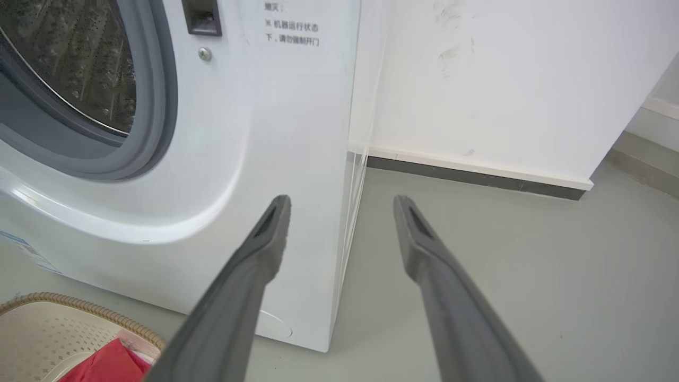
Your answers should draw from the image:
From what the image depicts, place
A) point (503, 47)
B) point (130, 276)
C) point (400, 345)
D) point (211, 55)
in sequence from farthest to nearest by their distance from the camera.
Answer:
point (503, 47) > point (400, 345) > point (130, 276) > point (211, 55)

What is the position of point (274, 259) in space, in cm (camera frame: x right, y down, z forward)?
(-2.1, 2.4, 8.6)

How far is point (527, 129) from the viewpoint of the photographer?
2.307ft

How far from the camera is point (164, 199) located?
285mm

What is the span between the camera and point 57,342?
1.254ft

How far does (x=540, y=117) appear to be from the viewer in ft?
2.223

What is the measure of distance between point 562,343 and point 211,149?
662 millimetres

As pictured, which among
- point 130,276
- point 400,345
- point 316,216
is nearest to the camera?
point 316,216

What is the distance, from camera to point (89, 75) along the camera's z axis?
0.482m

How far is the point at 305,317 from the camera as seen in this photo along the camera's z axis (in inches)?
13.77

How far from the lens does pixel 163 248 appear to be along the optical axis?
1.019 feet

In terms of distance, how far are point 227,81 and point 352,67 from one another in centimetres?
9.3

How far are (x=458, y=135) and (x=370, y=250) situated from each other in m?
0.432

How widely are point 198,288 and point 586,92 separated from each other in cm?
92.8

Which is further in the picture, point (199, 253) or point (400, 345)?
point (400, 345)

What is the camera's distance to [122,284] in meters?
0.430

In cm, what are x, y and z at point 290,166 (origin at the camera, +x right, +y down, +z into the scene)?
(-3.4, -1.5, 19.3)

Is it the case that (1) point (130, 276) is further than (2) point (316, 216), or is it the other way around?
(1) point (130, 276)

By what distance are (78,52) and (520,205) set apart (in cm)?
111.4

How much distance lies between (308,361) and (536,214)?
2.372 ft

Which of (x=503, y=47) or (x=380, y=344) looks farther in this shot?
(x=503, y=47)

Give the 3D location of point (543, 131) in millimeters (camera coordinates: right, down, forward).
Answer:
(562, -151, 696)

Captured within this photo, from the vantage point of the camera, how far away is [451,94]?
0.700 m
